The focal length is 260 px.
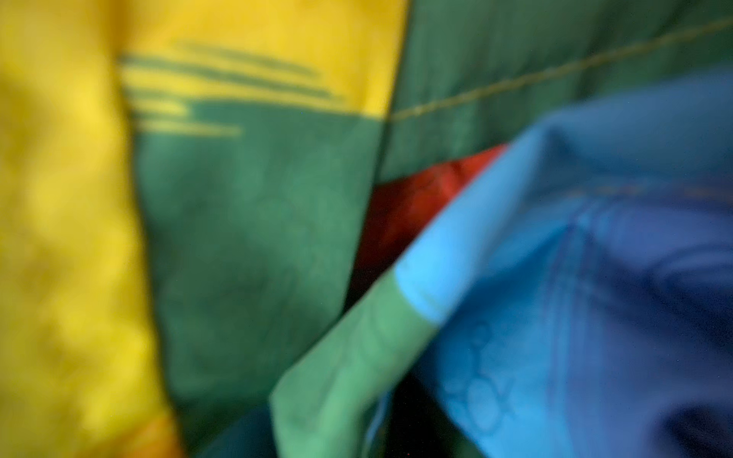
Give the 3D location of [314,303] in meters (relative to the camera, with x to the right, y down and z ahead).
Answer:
(-0.016, 0.021, 0.072)

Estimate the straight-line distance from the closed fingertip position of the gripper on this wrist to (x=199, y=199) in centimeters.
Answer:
7.7

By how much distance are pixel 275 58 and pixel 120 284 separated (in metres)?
0.056

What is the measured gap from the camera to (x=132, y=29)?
47mm

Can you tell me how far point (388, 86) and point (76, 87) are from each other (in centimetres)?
5.8

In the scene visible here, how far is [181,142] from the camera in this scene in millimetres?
50

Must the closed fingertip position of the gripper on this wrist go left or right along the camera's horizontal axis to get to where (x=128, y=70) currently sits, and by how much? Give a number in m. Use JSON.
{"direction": "left", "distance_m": 0.044}

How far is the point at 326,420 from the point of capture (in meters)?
0.067

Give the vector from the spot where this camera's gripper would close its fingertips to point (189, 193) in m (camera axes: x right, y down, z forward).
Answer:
(-0.037, -0.056, -0.041)

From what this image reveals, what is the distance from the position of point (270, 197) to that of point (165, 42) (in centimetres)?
3.2

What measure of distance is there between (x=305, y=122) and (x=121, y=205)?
0.039 meters

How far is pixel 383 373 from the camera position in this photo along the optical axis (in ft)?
0.229

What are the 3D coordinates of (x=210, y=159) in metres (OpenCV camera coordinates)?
(-0.033, -0.012, 0.052)

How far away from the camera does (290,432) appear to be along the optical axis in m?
0.065

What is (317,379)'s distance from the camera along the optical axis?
73mm

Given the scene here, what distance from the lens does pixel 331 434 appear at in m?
0.064

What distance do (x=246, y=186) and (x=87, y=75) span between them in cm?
3.1

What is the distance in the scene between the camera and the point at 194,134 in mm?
50

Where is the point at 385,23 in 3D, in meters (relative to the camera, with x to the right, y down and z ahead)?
(0.003, -0.039, 0.053)

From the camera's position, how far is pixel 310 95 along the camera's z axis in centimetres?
5.3
